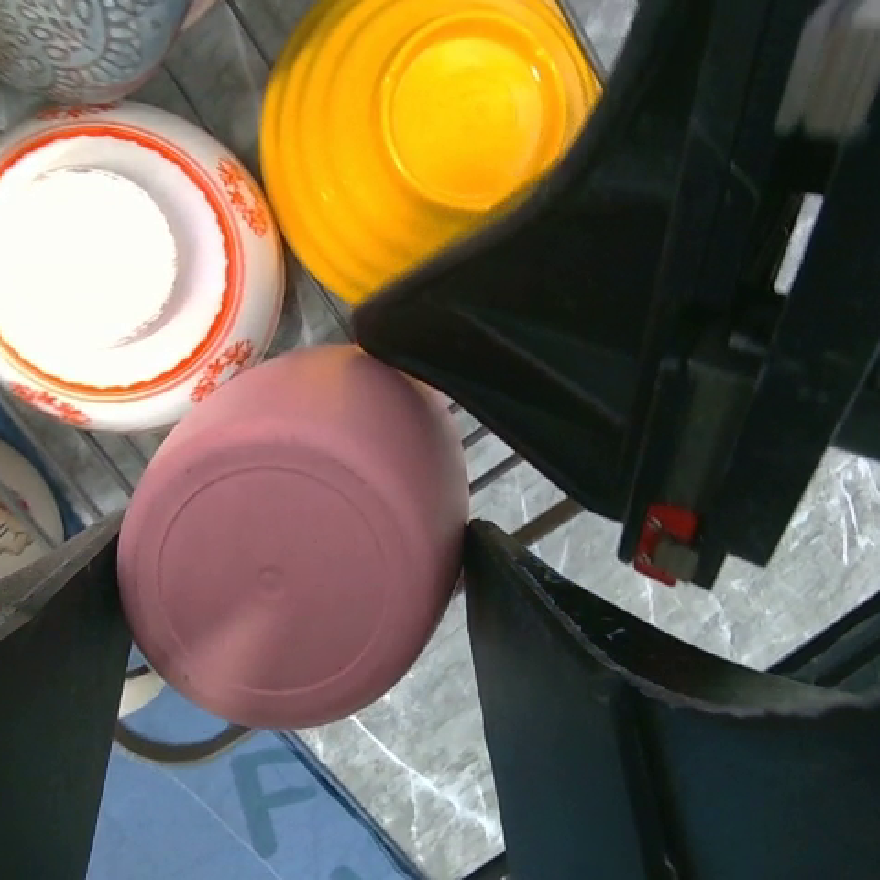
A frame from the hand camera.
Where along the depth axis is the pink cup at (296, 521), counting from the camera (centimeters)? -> 11.2 centimeters
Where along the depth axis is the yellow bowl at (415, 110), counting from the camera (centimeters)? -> 21.0 centimeters
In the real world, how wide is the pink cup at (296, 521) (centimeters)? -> 5.3 centimeters
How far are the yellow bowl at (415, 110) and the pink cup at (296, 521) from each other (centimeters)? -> 15.1 centimeters
